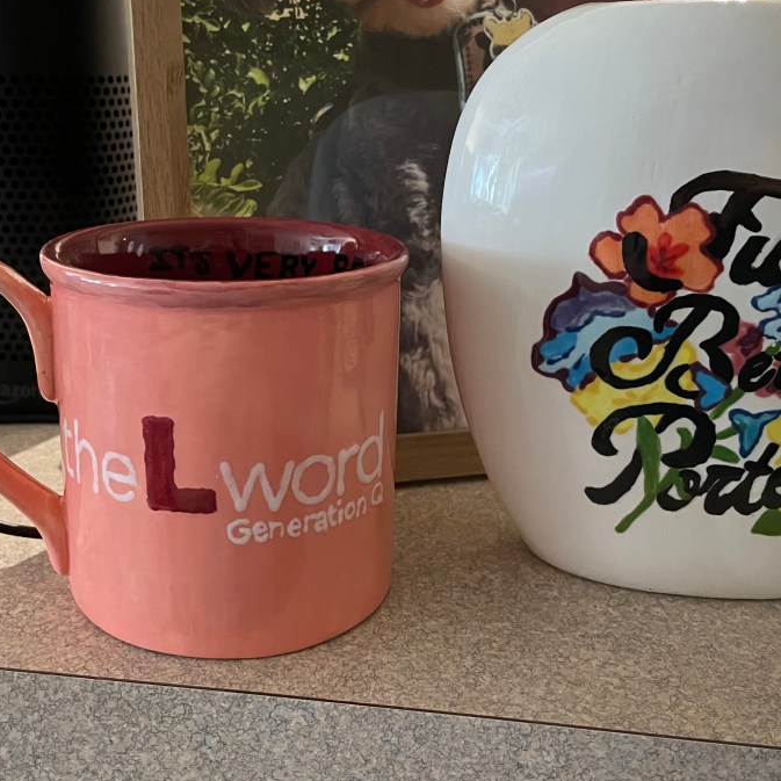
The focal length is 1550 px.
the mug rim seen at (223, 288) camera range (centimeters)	37.3
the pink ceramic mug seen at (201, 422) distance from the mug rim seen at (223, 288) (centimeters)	3.4
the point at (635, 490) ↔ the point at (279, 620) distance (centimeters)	10.3
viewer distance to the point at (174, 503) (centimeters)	38.6
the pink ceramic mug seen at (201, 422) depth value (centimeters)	38.0
